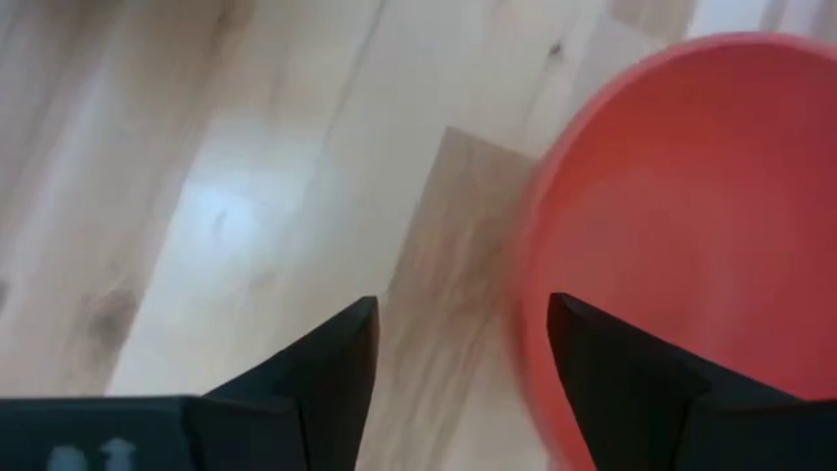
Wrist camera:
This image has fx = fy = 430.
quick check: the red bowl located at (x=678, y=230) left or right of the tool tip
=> right
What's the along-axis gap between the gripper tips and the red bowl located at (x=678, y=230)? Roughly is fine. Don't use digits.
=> three inches
